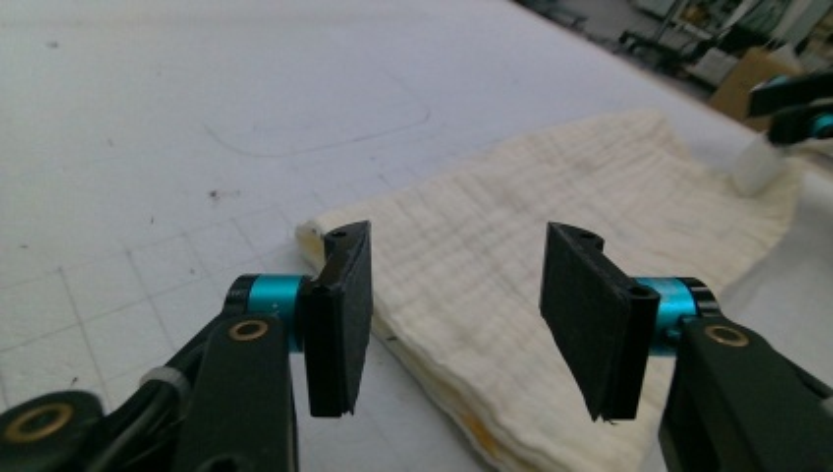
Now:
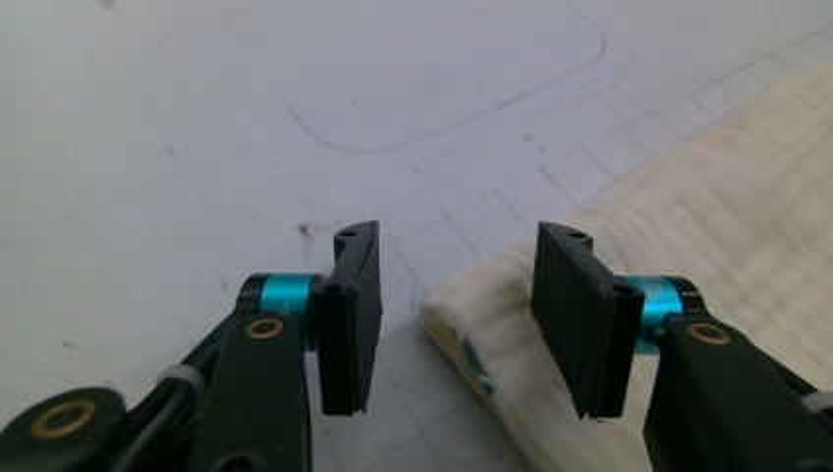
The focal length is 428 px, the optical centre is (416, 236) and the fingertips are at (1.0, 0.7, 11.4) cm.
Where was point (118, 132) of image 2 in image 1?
[66, 128]
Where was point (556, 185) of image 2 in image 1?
[388, 184]
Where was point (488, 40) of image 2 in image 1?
[351, 102]
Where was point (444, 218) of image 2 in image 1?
[312, 195]
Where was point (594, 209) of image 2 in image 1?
[409, 197]
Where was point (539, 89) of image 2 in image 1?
[382, 133]
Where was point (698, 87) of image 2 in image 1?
[484, 142]
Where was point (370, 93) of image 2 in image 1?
[266, 123]
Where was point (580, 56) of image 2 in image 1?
[412, 118]
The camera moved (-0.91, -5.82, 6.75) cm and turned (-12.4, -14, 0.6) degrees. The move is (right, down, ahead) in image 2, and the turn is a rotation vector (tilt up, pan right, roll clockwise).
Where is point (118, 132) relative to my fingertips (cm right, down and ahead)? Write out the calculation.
In image 1: (66, 128)
Lens distortion: small
Corrected for the turn = (66, 128) rotated by (12.4, 14, -0.6) degrees = (195, 50)
Disparity in y = 50 - 132 = -82 px
Pixels from centre = 50 - 236 = -186 px
Depth = (focal length * move down - pixels from centre * move ahead) / disparity = (428 * (-5.82) - (-186) * 6.75) / (-82) = (-2490.96 - (-1255.5)) / (-82) = -1235.46 / (-82) = 15.1 cm
Right of the camera ~ -10.7 cm
Down from the camera ~ -3.7 cm
Offset = (right, down, depth) - fingertips = (-10.7, -3.7, 15.1) - (1.0, 0.7, 11.4) = (-11.7, -4.4, 3.7) cm
Between the fingers? no
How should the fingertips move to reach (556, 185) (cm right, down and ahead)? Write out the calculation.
In image 1: (388, 184)
Lens distortion: small
Corrected for the turn = (388, 184) rotated by (12.4, 14, -0.6) degrees = (494, 84)
Disparity in y = 84 - 185 = -101 px
Pixels from centre = 84 - 236 = -152 px
Depth = (focal length * move down - pixels from centre * move ahead) / disparity = (428 * (-5.82) - (-152) * 6.75) / (-101) = (-2490.96 - (-1026)) / (-101) = -1464.96 / (-101) = 14.5 cm
Right of the camera = (x - centre x) * depth / focal length = (556 - 416) * 14.5 / 428 = 4.7 cm
Down from the camera = (y - centre y) * depth / focal length = (185 - 236) * 14.5 / 428 = -1.7 cm
Offset = (right, down, depth) - fingertips = (4.7, -1.7, 14.5) - (1.0, 0.7, 11.4) = (3.7, -2.4, 3.1) cm
Between the fingers? no
